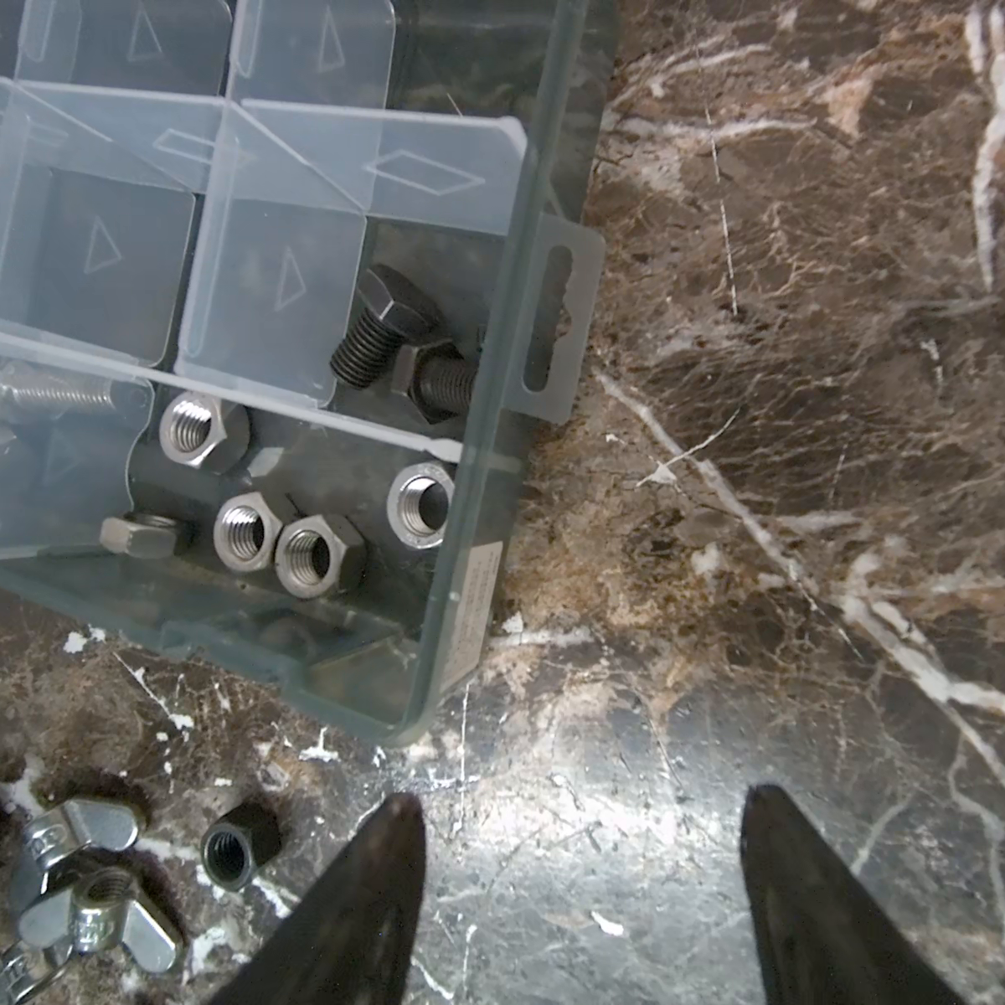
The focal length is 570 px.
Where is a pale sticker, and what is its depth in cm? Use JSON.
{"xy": [482, 574], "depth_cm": 15.1}
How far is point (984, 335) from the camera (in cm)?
14.8
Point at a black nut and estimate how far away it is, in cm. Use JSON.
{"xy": [243, 839], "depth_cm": 18.2}
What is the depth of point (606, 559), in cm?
16.9
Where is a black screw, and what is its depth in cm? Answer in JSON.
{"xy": [399, 316], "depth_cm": 16.3}
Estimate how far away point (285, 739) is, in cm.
19.3
